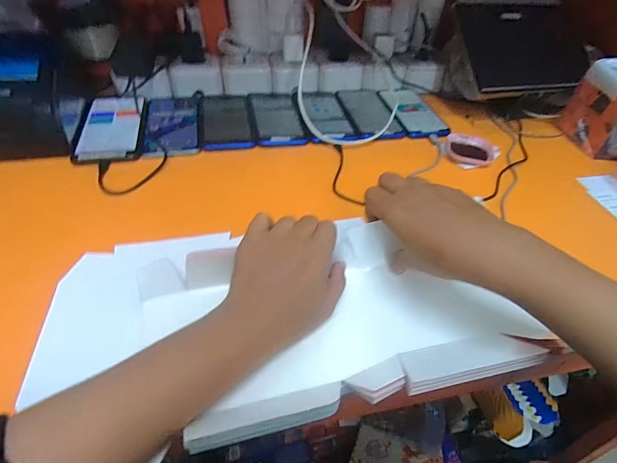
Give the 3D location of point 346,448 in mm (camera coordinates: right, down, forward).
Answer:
(93, 513, 875)

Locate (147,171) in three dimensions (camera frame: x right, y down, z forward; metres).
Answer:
(-0.203, -0.077, 0.491)

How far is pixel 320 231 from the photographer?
0.31 metres

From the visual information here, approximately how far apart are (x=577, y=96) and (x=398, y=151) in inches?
12.90

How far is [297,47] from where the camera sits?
2.101 feet

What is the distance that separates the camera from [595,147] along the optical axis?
1.774 ft

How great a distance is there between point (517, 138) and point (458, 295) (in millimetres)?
395

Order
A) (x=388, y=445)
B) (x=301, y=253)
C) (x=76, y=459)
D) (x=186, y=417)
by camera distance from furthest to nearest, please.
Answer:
(x=388, y=445), (x=301, y=253), (x=186, y=417), (x=76, y=459)

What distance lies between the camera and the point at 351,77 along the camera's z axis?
0.67 metres

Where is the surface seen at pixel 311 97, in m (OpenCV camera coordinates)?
(0.007, -0.231, 0.641)

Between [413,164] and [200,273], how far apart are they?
0.34 m

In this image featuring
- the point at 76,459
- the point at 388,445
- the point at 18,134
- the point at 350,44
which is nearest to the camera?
the point at 76,459

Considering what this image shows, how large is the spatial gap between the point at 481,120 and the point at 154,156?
52.2cm

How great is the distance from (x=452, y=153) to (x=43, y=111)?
0.54m

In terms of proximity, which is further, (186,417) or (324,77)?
(324,77)

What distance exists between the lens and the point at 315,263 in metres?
0.29

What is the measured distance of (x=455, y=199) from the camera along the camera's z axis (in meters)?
0.26

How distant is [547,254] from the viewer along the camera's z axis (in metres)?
0.21

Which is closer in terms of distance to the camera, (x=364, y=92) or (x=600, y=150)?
(x=600, y=150)

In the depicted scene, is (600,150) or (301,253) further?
(600,150)

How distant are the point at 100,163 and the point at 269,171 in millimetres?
209

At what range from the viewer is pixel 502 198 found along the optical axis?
1.512 ft

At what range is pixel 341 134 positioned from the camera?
0.55 metres
